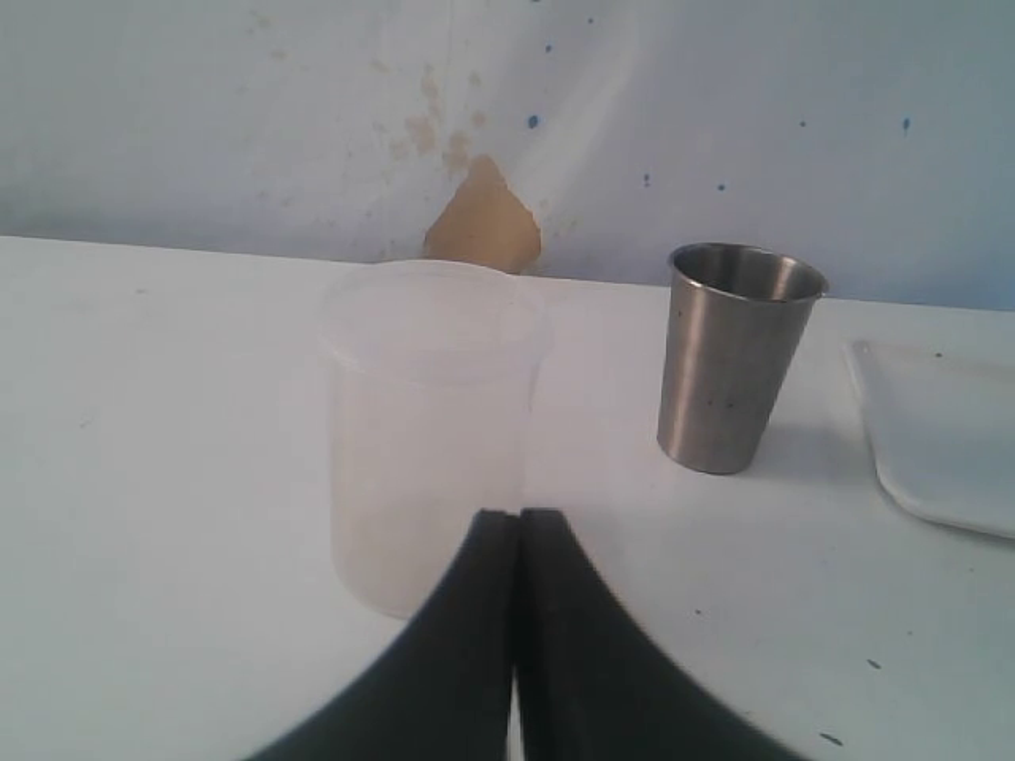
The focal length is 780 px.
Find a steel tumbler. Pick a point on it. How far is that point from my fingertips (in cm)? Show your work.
Where the fingertips would meet: at (515, 554), depth ≈ 12.0 cm
Steel tumbler: at (733, 357), depth ≈ 42.5 cm
Forward = object depth - fingertip depth = 42.5 - 12.0 = 30.5 cm
Right of the fingertips ≈ 12.3 cm
Down from the fingertips ≈ -2.6 cm
Straight-line distance = sqrt(forward^2 + right^2 + down^2) = sqrt(30.5^2 + 12.3^2 + (-2.6)^2) = 33.0 cm
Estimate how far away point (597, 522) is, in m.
0.42
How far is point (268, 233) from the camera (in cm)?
78.8
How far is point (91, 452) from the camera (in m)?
0.45
